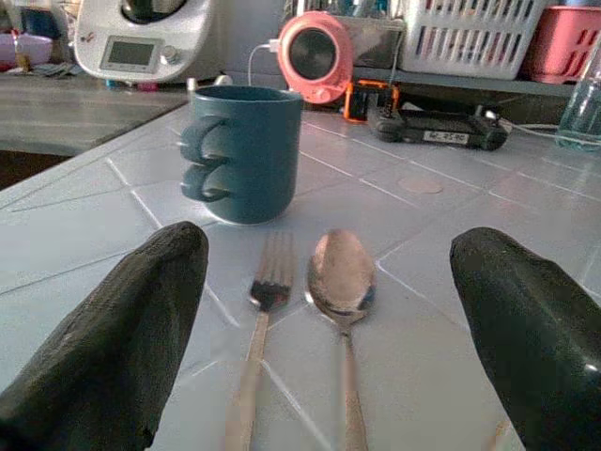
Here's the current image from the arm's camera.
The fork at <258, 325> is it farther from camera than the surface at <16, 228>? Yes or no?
no
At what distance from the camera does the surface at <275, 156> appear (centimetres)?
Its depth is about 25.1cm.
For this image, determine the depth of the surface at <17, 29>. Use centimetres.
It's roughly 101.9cm from the lens.
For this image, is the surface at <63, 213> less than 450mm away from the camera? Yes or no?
yes
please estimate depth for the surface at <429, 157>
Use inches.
Around 19.3in.
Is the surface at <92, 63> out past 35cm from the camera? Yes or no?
yes
